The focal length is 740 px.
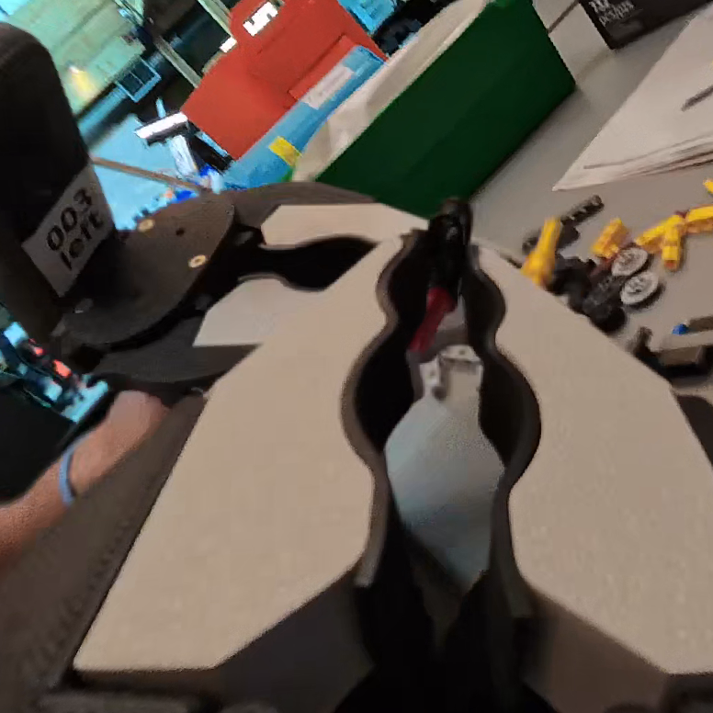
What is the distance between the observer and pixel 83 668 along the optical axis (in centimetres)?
6.9

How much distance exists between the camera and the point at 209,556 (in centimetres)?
7.8

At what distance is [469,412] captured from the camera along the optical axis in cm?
35.6

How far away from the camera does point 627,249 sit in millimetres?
344

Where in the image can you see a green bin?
[449, 108]

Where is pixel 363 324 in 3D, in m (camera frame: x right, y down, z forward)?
(0.002, -0.005, 0.110)

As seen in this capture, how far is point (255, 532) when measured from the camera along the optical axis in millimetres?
80

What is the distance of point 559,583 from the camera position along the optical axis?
7.0cm

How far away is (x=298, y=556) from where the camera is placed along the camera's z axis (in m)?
0.076

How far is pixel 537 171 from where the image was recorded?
53.2cm
